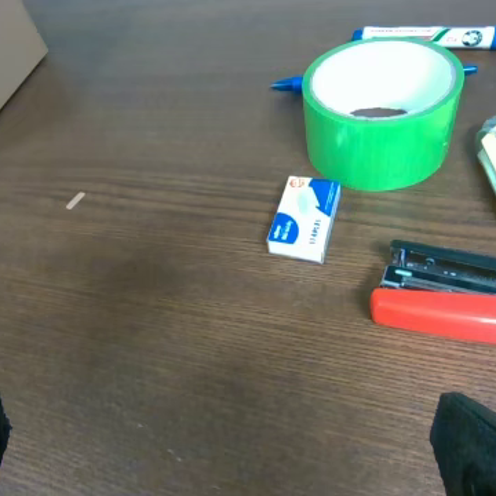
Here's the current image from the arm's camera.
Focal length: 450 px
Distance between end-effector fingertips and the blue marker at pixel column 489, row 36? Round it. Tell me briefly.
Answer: Looks like 36 centimeters.
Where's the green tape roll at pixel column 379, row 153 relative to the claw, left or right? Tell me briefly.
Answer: Right!
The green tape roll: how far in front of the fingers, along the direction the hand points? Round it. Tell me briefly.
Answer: Estimated 18 centimeters.
